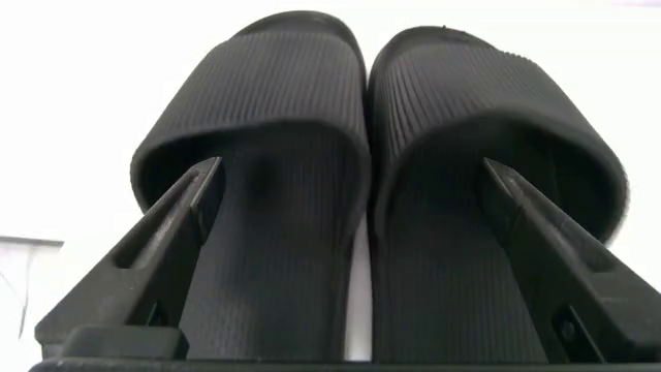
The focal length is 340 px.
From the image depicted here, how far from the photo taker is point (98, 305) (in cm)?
6.5

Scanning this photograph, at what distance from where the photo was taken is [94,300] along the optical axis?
0.216 ft

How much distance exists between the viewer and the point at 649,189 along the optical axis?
16.1cm

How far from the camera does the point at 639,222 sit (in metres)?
0.156

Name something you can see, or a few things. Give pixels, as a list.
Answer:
- ribbed straps (269, 93)

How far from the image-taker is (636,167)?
16.3 cm

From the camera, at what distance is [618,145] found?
0.162 metres
